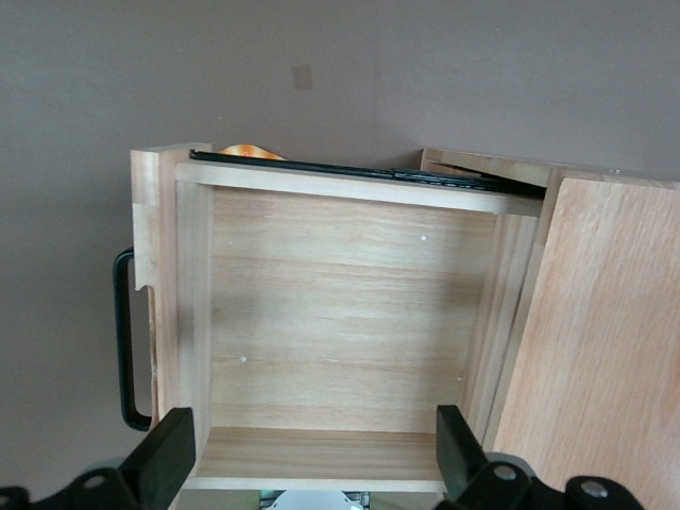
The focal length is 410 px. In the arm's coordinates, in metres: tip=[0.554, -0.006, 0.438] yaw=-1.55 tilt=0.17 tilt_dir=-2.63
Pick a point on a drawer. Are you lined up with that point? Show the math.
Drawer: pixel (340, 308)
Spot straight below the gripper: (307, 241)
Offset right in the picture ≈ 0.029 m
Offset up in the picture ≈ -0.070 m
Picture right, in the arm's axes = (cos(yaw), sin(yaw)) = (cos(-1.55), sin(-1.55)) = (0.021, -1.000)
Picture up, in the arm's axes = (-sin(yaw), cos(yaw)) = (1.000, 0.021)
Move = offset right * picture right + offset up * picture up = 0.029 * (0.021, -1.000) + (-0.070) * (1.000, 0.021) = (-0.069, -0.030) m
Target = tip + move = (0.554, -0.006) + (-0.069, -0.030) = (0.485, -0.036) m
Length of the move = sqrt((-0.069)^2 + (-0.030)^2) = 0.075 m
Lined up (within 0.02 m)? 0.075 >= 0.02, so no
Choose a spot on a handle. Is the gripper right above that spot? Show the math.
Handle: pixel (125, 340)
Spot straight below the gripper: (307, 241)
Offset right in the picture ≈ -0.152 m
Offset up in the picture ≈ -0.065 m
Picture right, in the arm's axes = (cos(yaw), sin(yaw)) = (cos(-1.55), sin(-1.55)) = (0.021, -1.000)
Picture up, in the arm's axes = (-sin(yaw), cos(yaw)) = (1.000, 0.021)
Move = offset right * picture right + offset up * picture up = -0.152 * (0.021, -1.000) + (-0.065) * (1.000, 0.021) = (-0.068, 0.151) m
Target = tip + move = (0.554, -0.006) + (-0.068, 0.151) = (0.486, 0.145) m
Length of the move = sqrt((-0.068)^2 + 0.151^2) = 0.166 m
Lined up (within 0.02 m)? 0.166 >= 0.02, so no
